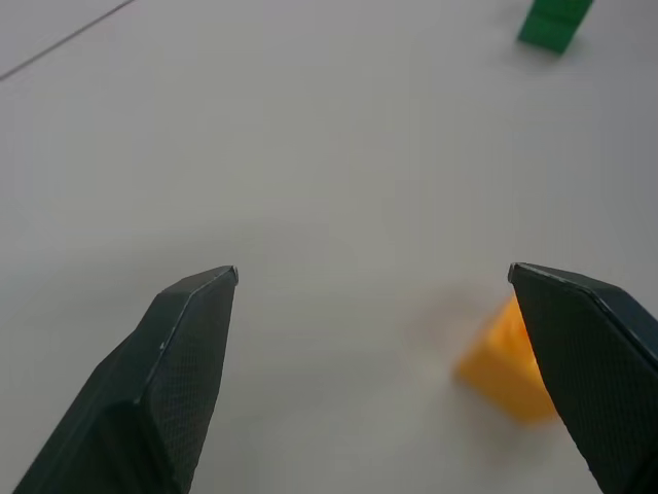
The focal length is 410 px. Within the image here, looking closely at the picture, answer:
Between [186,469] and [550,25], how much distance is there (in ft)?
0.940

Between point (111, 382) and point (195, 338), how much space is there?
16mm

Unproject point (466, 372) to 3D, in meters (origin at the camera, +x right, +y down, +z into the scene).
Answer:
(0.047, 0.043, 0.139)

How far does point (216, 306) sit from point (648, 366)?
76mm

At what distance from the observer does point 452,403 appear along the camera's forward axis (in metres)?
0.135

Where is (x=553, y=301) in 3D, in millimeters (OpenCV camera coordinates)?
(46, 11, 82)

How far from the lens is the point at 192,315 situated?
72mm

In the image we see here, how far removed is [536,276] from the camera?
90mm

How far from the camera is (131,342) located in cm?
6.4

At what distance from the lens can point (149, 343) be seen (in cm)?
6.3

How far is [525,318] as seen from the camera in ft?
0.306

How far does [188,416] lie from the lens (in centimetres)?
6.7

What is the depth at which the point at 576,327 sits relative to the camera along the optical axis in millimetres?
74

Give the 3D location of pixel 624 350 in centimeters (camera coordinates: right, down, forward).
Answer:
(4.6, 1.6, 6.3)

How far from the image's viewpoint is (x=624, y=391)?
6.3 centimetres
